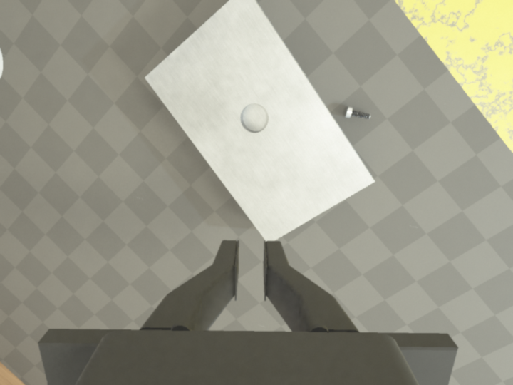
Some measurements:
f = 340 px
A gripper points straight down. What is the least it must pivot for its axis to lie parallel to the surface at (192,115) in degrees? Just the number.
90

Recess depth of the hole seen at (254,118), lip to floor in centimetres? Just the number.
1

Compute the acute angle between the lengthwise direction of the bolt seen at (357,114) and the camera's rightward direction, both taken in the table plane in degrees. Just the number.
11

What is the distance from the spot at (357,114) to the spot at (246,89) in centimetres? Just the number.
11

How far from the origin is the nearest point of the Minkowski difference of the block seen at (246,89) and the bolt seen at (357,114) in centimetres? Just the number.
1

